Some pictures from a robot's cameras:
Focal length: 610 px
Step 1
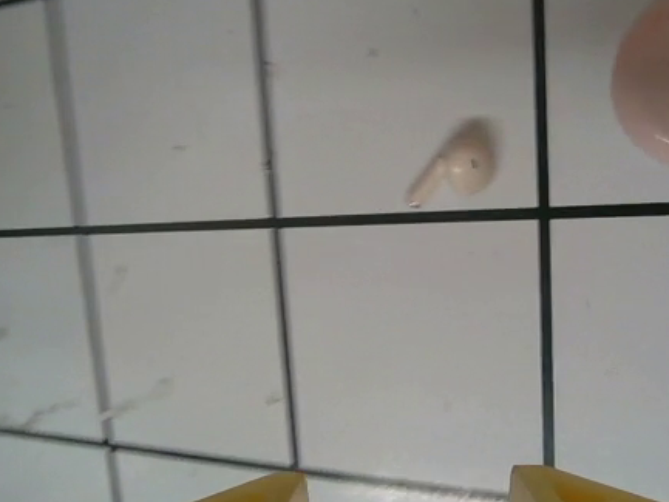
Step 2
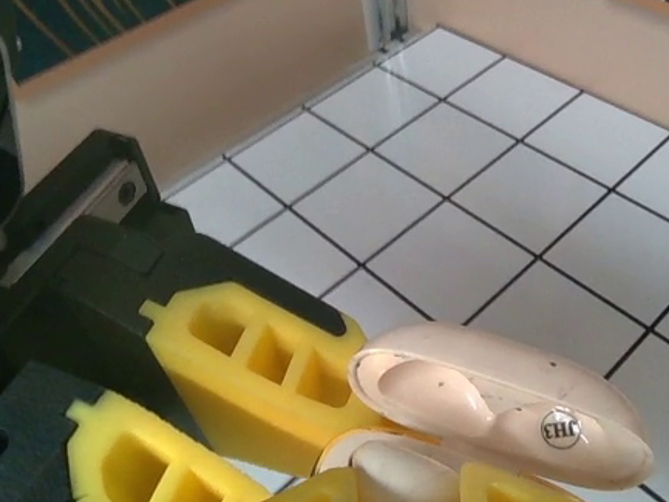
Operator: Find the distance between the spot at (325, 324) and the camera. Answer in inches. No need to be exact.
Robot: From the viewpoint of this photo, the spot at (325, 324) is 5 in away.
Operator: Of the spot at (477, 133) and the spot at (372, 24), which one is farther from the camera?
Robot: Of the spot at (372, 24) and the spot at (477, 133), the one farther from the camera is the spot at (372, 24).
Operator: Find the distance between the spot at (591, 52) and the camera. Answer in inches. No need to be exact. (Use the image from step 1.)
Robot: Looking through the camera, the spot at (591, 52) is about 7 in away.
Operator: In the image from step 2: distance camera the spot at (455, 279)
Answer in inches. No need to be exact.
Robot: The spot at (455, 279) is at a depth of 19 in.
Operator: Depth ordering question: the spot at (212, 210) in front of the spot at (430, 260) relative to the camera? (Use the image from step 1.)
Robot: no
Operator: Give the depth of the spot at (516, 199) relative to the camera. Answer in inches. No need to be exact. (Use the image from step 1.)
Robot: By my estimate, the spot at (516, 199) is 8 in from the camera.
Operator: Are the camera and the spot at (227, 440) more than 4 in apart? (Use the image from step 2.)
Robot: yes
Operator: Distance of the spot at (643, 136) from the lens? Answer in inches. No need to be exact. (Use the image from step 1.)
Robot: The distance from the camera to the spot at (643, 136) is 6 in.
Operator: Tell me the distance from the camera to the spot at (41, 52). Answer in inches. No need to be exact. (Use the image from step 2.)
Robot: In camera coordinates, the spot at (41, 52) has a depth of 21 in.
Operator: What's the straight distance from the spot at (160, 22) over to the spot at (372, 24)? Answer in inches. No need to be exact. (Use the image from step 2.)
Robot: The segment joining the spot at (160, 22) and the spot at (372, 24) has a length of 11 in.
